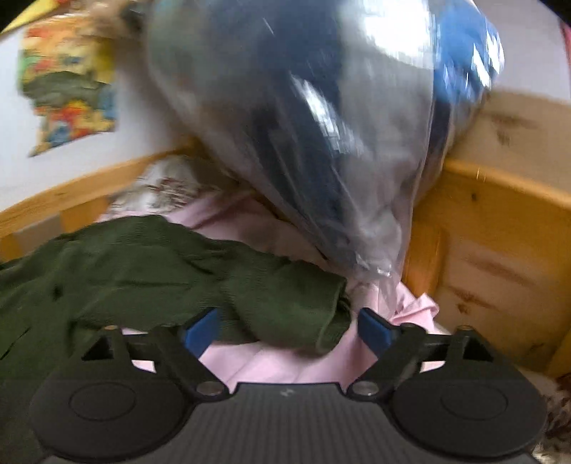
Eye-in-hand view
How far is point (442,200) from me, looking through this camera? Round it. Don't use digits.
eighteen centimetres
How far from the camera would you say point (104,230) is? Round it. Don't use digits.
thirty centimetres
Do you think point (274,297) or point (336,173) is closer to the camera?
point (336,173)
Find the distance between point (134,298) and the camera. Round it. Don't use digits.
twenty-five centimetres
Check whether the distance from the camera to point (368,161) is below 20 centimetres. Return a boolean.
true
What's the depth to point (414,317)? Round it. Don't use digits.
seventeen centimetres
